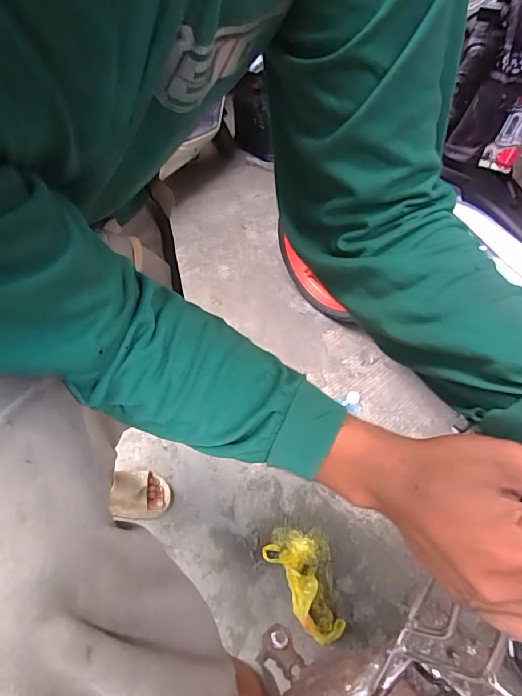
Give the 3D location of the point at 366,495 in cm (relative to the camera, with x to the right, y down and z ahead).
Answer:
(6.9, 9.6, 28.4)

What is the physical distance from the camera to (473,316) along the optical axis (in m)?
0.264

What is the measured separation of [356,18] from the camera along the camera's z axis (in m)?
0.234

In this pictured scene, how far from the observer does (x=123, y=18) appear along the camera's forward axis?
0.201 meters

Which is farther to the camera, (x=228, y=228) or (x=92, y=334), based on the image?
(x=228, y=228)

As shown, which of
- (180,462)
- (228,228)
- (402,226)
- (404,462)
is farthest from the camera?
(228,228)

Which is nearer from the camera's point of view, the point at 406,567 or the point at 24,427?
the point at 24,427

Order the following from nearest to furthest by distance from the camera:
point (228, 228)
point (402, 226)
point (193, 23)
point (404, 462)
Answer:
point (193, 23)
point (404, 462)
point (402, 226)
point (228, 228)

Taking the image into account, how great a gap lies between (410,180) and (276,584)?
42.03 inches

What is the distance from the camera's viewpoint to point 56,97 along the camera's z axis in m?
0.199

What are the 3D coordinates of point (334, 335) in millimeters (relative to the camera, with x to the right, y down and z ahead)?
(293, -49, 1735)

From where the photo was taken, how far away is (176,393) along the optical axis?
1.003ft

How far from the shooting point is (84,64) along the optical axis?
0.669ft

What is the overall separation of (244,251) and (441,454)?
1.890 m

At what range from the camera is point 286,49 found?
0.902ft

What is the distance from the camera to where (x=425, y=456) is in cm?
26.2

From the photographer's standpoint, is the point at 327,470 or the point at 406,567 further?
the point at 406,567

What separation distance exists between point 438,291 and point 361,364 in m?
1.403

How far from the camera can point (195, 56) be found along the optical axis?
0.793ft

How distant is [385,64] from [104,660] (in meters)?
0.359

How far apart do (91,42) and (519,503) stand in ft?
1.027

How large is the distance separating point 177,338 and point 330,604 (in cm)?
101.5

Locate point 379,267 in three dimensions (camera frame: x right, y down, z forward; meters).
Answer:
(0.084, -0.058, 0.310)
